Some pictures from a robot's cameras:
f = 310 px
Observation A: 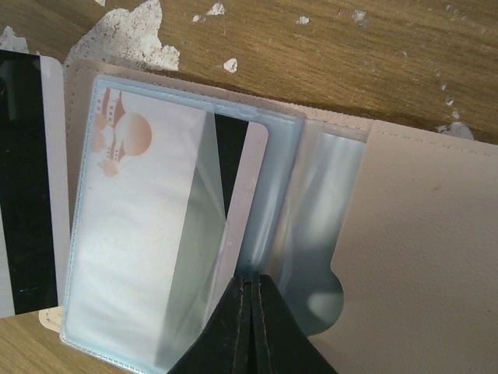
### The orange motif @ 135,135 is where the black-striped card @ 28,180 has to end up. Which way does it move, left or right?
right

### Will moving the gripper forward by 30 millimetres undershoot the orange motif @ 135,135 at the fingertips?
no

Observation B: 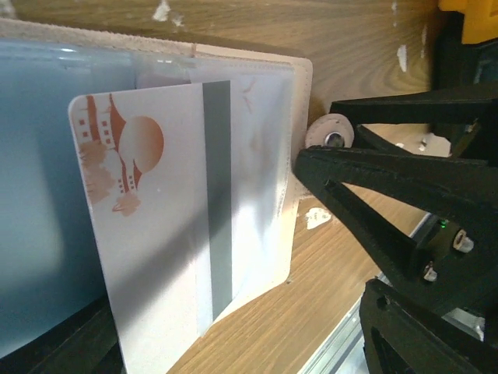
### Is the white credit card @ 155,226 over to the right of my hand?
no

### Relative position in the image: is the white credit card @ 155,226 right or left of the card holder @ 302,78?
left

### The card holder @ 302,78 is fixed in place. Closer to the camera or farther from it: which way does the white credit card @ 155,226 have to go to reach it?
farther

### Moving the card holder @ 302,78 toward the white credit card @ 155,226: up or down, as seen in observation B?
down

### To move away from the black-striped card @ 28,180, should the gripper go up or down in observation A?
down

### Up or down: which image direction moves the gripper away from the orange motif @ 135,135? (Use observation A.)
down

